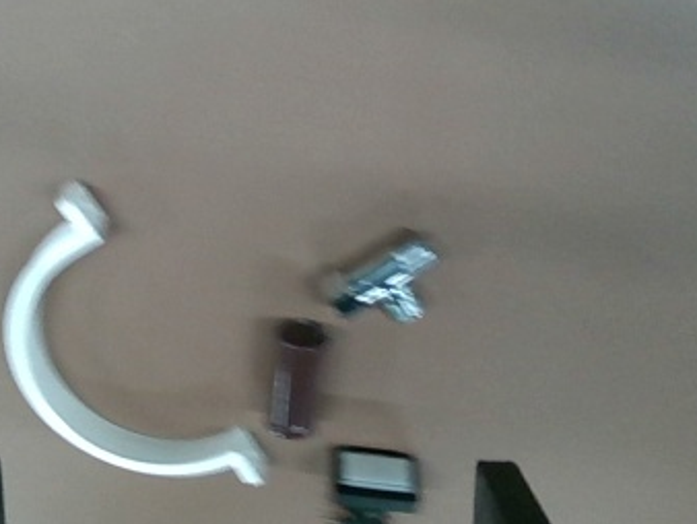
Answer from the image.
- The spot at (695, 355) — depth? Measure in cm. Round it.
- About 47cm.
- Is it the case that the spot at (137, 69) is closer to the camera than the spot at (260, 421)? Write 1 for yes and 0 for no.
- 1
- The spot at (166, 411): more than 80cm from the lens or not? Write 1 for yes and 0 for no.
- 0
